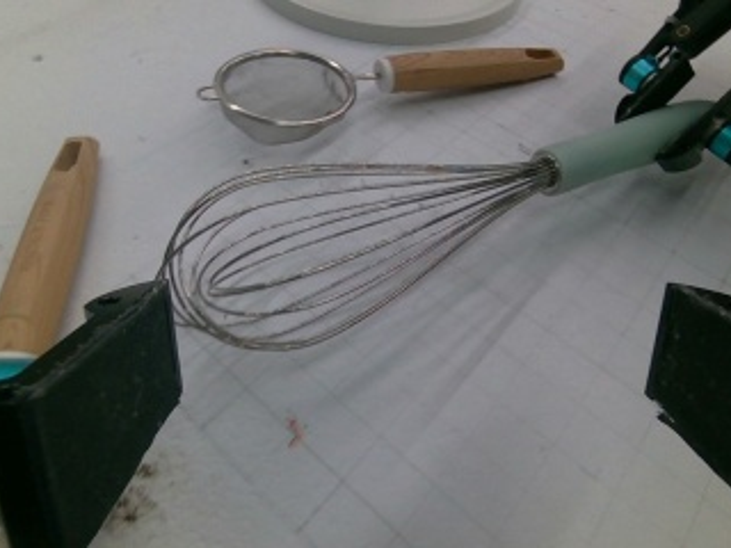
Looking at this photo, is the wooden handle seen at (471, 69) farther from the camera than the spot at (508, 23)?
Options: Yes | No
No

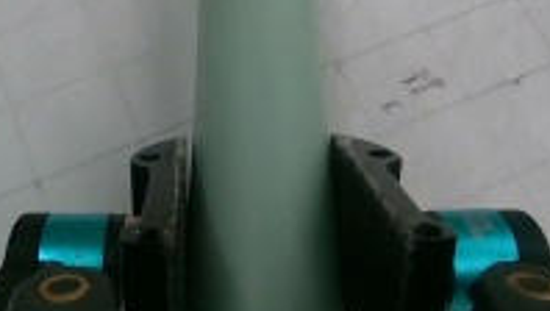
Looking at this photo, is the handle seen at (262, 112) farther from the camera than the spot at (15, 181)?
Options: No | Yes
No

